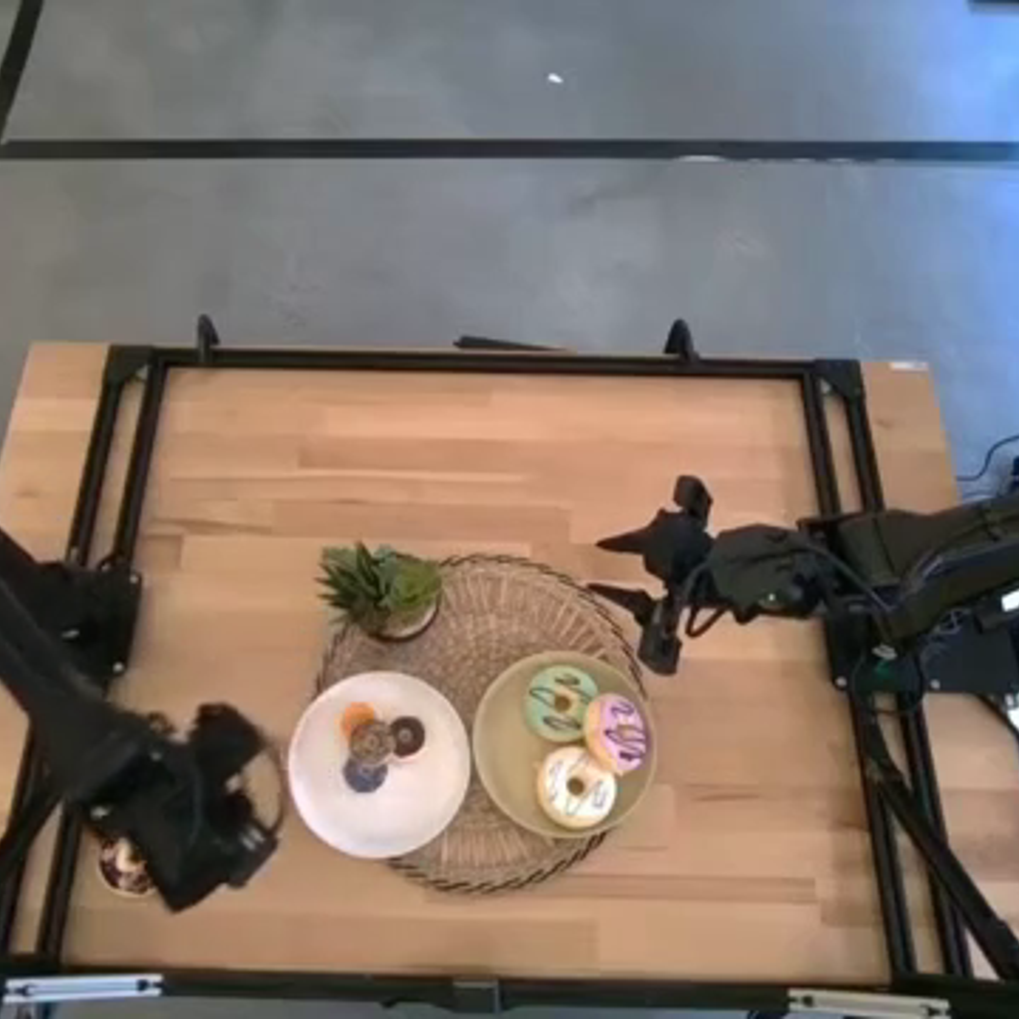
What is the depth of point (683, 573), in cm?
75.6
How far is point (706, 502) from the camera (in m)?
0.849
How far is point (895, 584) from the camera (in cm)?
72.0
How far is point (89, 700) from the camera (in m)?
0.654
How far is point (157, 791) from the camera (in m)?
0.678
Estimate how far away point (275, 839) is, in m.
0.783
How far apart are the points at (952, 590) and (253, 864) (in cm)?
70.4
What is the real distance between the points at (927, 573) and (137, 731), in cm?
62.0
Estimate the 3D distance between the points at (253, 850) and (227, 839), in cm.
2.7
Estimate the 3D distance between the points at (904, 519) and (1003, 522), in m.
0.071
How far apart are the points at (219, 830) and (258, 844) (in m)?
0.044
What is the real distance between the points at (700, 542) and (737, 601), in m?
0.062
